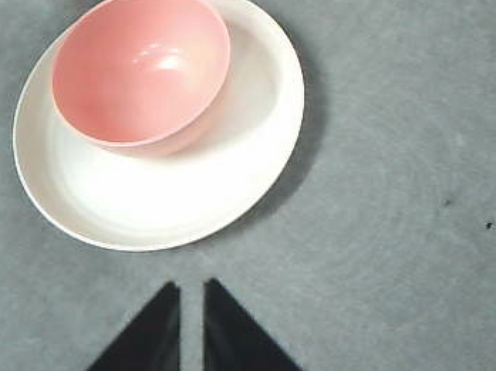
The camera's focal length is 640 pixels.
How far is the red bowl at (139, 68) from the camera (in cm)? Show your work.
Actual size ≈ 11.6 cm
Edges: (77, 129), (204, 3)
Size in the image = √((204 - 77)² + (129 - 3)²) = 179 px
Depth = focal length · actual size / size in the image = 640 · 11.6 / 179 = 41.5 cm
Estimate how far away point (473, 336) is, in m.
0.34
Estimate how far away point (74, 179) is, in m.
0.44
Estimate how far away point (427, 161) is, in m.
0.39
